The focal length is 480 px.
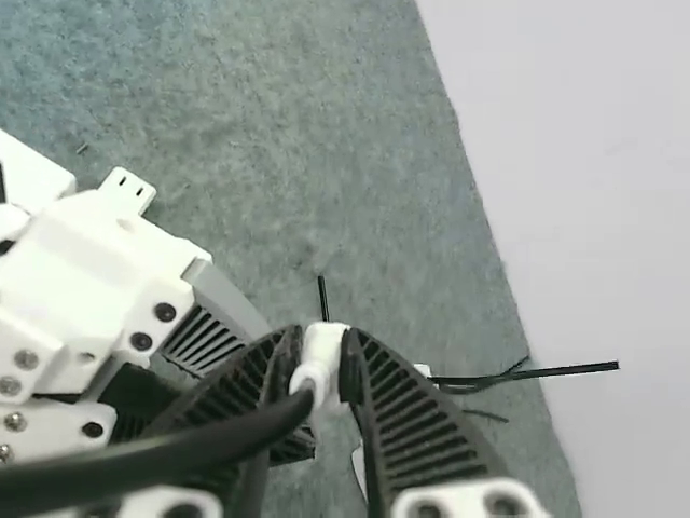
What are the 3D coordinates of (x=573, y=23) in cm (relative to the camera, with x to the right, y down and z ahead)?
(20.7, -22.6, 46.6)

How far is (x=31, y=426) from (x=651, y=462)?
20.47 inches

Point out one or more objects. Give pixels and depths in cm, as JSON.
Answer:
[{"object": "white two-prong plug", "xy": [321, 359], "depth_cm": 12.1}]

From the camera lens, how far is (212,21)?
1.374 ft

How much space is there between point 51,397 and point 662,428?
504mm

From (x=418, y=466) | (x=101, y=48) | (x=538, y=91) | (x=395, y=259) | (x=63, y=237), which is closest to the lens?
(x=418, y=466)

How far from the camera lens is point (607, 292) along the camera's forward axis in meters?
0.477

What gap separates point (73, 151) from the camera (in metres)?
0.325

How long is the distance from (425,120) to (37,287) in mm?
487

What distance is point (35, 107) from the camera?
1.043ft

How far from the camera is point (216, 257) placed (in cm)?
36.1

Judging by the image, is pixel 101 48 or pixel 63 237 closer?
pixel 63 237

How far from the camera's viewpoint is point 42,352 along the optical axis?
11.5 cm

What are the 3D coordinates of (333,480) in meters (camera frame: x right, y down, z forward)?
(-0.017, 0.166, 0.366)

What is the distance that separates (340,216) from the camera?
0.440 m

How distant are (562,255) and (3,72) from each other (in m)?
0.497

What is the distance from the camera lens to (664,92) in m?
0.417

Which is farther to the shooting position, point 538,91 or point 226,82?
point 538,91
